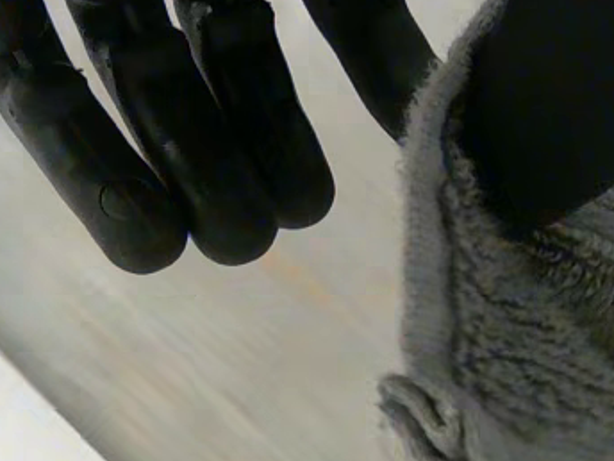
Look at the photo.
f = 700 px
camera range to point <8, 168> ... 66.8 cm.
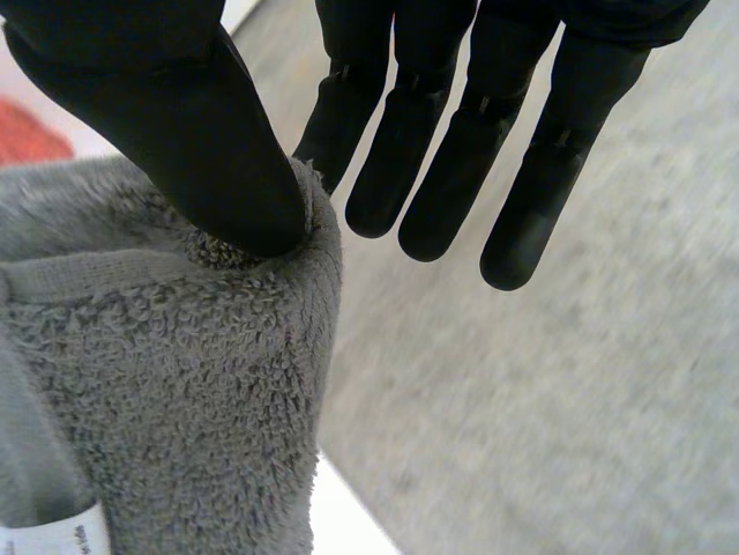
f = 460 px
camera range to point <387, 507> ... 63.5 cm.
